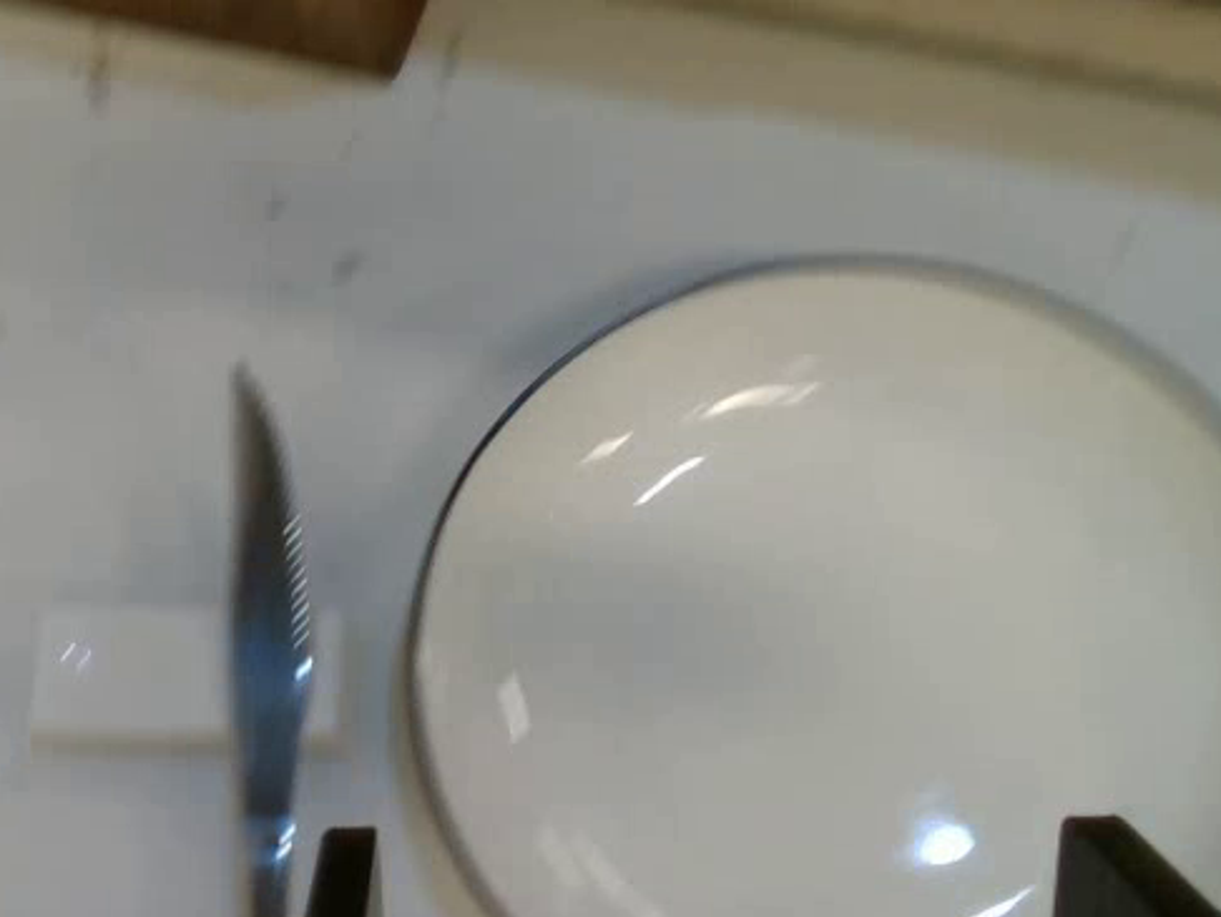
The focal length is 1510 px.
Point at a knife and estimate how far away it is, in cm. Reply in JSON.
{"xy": [272, 659], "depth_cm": 35.2}
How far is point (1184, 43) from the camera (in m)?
0.35
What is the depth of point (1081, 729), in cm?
32.3
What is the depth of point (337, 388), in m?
0.38
